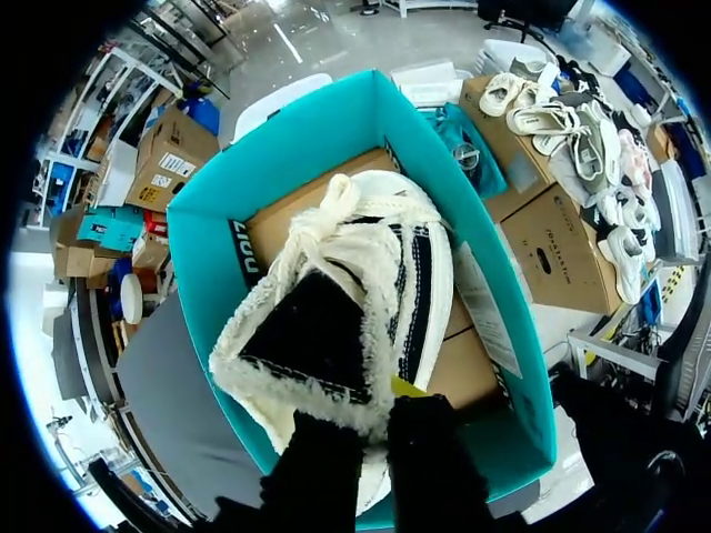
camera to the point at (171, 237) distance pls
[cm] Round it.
Approx. 15 cm
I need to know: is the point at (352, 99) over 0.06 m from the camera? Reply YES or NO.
YES
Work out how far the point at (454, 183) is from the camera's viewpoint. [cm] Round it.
Approx. 13 cm
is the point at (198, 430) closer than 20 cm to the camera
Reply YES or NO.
NO
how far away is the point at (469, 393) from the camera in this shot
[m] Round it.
Approx. 0.24 m
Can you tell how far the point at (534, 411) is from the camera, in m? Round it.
Approx. 0.13 m
